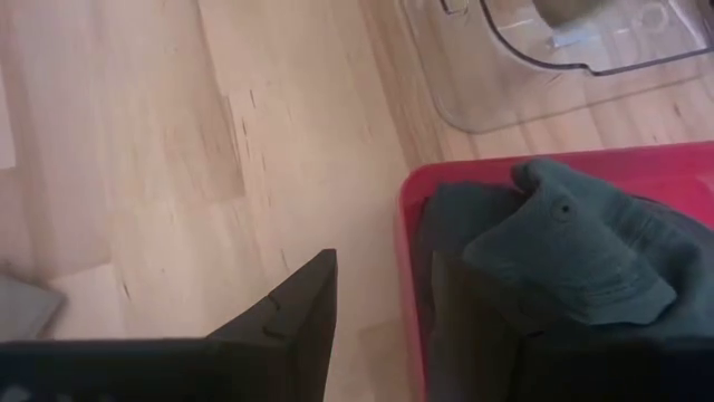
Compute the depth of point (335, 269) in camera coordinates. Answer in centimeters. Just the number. 9.5
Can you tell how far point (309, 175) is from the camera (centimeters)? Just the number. 24.6
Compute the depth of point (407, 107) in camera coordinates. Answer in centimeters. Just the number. 25.7
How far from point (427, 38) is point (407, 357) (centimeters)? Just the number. 22.4
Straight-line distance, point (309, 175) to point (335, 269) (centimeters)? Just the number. 15.7
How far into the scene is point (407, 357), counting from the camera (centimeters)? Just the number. 22.9
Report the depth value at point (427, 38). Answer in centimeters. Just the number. 26.7
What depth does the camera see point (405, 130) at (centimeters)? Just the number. 25.5
